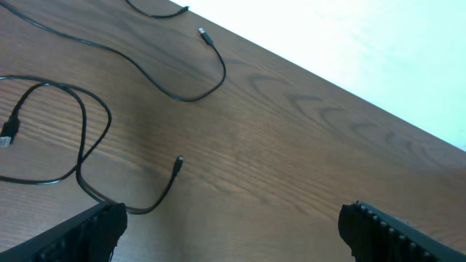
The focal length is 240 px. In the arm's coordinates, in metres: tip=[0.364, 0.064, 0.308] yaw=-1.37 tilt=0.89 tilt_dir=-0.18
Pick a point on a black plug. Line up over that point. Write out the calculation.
Black plug: at (10, 128)
Going straight down, the gripper lands at: (147, 215)
Offset right in the picture ≈ -0.197 m
Offset up in the picture ≈ 0.111 m
Picture right, in the arm's axes = (cos(yaw), sin(yaw)) = (cos(-1.37), sin(-1.37)) = (0.199, -0.980)
Picture up, in the arm's axes = (-sin(yaw), cos(yaw)) = (0.980, 0.199)
Move = offset right · picture right + offset up · picture up = -0.197 · (0.199, -0.980) + 0.111 · (0.980, 0.199) = (0.070, 0.215) m
Goal = tip + move = (0.364, 0.064) + (0.070, 0.215) = (0.434, 0.279) m
Distance to move = √(0.070² + 0.215²) = 0.226 m
Already lined up (within 0.02 m)? 0.226 ≥ 0.02, so no
